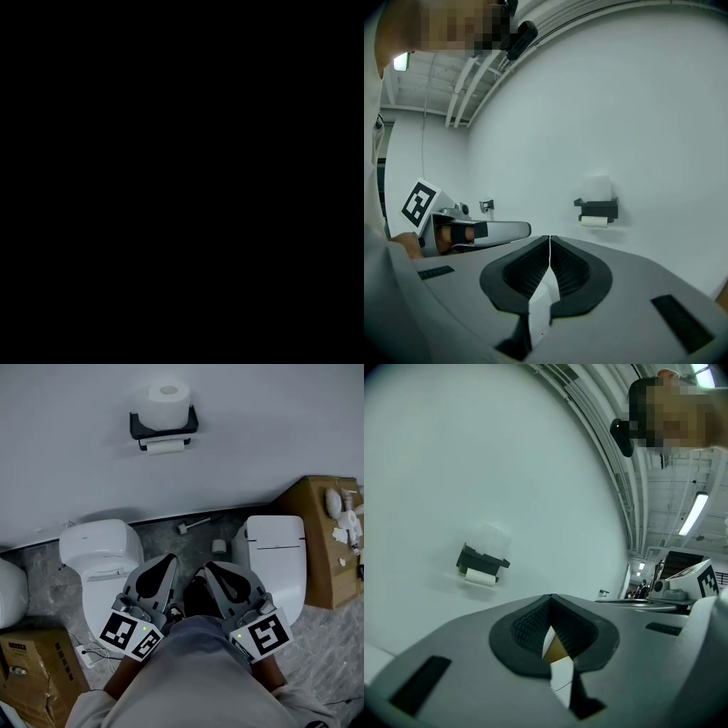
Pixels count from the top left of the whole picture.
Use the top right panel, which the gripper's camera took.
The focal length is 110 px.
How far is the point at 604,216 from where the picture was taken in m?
0.36

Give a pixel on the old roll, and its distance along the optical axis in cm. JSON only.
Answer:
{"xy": [594, 221], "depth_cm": 36.6}

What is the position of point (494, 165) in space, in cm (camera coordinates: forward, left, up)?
(101.4, 51.4, 16.5)

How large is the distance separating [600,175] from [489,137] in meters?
1.22

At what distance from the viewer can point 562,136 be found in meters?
0.54

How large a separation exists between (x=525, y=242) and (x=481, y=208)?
45.85 inches

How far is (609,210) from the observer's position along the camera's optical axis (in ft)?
1.26

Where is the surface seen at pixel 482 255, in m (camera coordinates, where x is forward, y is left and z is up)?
(0.065, 0.048, -0.055)

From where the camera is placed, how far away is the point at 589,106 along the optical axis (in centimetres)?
44.0

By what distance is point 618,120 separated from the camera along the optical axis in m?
0.37

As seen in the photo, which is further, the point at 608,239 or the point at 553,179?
the point at 553,179

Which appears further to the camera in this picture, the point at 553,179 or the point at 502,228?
the point at 553,179

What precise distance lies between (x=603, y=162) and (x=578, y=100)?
362 millimetres

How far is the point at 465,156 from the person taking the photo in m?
1.74

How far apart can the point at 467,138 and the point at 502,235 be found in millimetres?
2430

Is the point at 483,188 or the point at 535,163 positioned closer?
the point at 535,163

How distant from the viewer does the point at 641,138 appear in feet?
1.03

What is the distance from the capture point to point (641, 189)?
324mm
